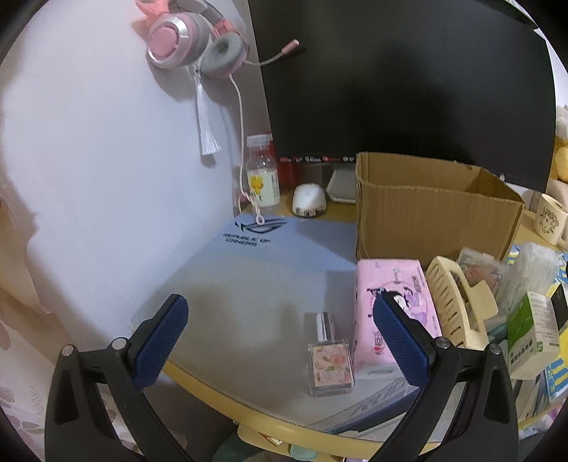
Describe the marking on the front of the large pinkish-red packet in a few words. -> dark, irregular splotchy print
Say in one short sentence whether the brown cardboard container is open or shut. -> The brown cardboard container is open at the top.
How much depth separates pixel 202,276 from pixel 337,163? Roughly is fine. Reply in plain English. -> Pixel 337,163 sits deeper in the scene than pixel 202,276, by 8cm.
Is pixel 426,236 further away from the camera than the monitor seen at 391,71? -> No
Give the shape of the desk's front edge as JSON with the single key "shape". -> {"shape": "curved"}
